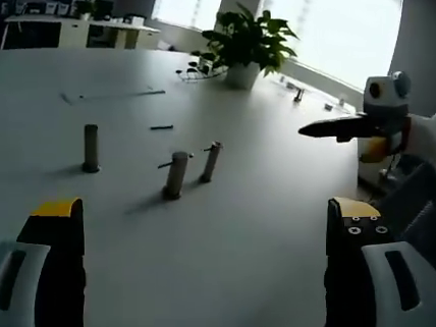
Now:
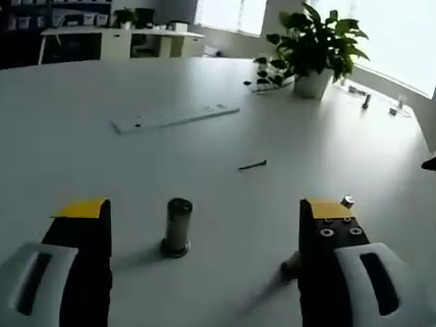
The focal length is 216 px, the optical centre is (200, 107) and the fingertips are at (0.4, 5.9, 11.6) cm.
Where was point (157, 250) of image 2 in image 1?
[80, 169]
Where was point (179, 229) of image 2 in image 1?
[94, 157]
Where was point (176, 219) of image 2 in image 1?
[90, 144]
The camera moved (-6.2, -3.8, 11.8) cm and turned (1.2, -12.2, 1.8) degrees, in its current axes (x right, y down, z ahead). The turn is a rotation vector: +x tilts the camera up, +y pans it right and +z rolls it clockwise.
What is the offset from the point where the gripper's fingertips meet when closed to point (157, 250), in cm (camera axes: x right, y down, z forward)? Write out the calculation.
Match in image 1: (80, 169)
Lens distortion: too large to triangulate
Estimated depth ≈ 16.5 cm
Right of the camera ≈ -4.0 cm
Down from the camera ≈ 13.2 cm
From the fingertips = (right, down, depth) - fingertips = (-4.0, 13.2, 16.5) - (0.4, 5.9, 11.6) = (-4.4, 7.3, 4.9) cm
Would closing now pinch that exact spot? no
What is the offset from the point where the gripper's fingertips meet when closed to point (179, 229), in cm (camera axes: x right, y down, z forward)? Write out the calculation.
Match in image 1: (94, 157)
Lens distortion: too large to triangulate
Estimated depth ≈ 14.6 cm
Right of the camera ≈ -1.6 cm
Down from the camera ≈ 9.3 cm
From the fingertips = (right, down, depth) - fingertips = (-1.6, 9.3, 14.6) - (0.4, 5.9, 11.6) = (-2.0, 3.4, 3.0) cm
Would closing now pinch that exact spot? no
